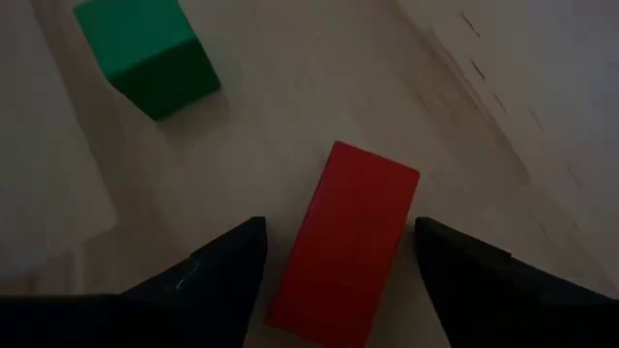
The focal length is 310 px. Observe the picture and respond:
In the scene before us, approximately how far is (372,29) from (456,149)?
0.187 ft

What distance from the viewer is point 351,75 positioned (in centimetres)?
11.9

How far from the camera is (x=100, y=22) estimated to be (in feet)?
0.294

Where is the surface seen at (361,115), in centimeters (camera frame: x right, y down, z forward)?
(1.8, -2.2, 11.5)

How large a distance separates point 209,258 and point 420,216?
7.0 cm

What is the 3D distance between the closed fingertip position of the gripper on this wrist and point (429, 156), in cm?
4.0

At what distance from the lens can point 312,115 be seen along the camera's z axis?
115 millimetres

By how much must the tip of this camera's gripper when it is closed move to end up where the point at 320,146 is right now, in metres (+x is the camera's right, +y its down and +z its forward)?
(-0.008, -0.029, 0.003)

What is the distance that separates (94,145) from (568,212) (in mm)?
168

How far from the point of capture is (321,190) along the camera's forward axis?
0.303 feet

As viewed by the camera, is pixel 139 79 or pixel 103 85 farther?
pixel 103 85

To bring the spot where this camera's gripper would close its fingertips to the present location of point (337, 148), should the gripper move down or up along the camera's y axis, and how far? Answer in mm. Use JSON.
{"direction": "up", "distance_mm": 27}

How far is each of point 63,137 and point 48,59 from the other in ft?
0.113

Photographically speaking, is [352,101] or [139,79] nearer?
[139,79]

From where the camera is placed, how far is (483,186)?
0.109 metres

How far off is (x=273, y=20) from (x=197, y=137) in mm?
56

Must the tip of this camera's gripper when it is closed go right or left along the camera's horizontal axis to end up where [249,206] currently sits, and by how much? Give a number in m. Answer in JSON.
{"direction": "left", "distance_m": 0.032}

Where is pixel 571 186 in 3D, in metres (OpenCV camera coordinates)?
(0.091, 0.004, 0.109)

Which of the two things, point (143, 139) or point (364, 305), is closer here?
point (364, 305)

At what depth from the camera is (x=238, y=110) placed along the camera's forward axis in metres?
0.115

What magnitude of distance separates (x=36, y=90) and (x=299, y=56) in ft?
0.329

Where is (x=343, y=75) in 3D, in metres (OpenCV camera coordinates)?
(0.012, -0.038, 0.119)

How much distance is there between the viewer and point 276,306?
0.281ft

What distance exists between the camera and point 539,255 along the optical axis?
103mm

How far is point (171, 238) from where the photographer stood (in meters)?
0.104
